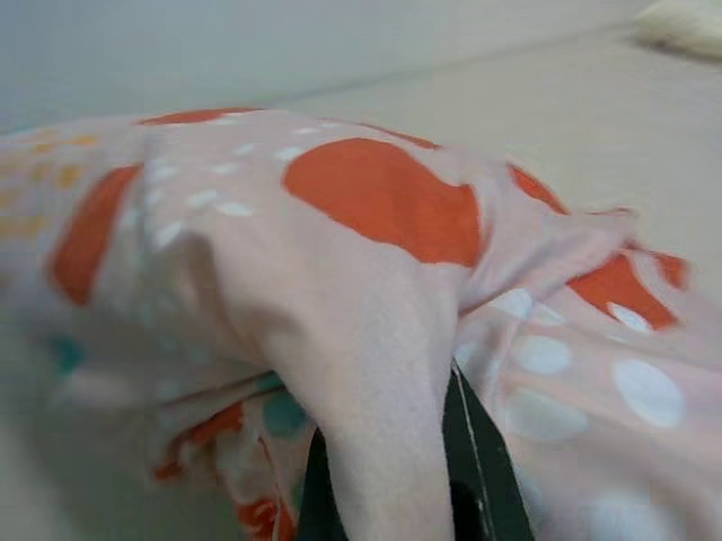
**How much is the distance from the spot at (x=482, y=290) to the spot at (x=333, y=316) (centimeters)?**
5.5

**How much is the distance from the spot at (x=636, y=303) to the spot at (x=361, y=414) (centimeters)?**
12.4

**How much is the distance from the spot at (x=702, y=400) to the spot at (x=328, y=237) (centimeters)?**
8.5

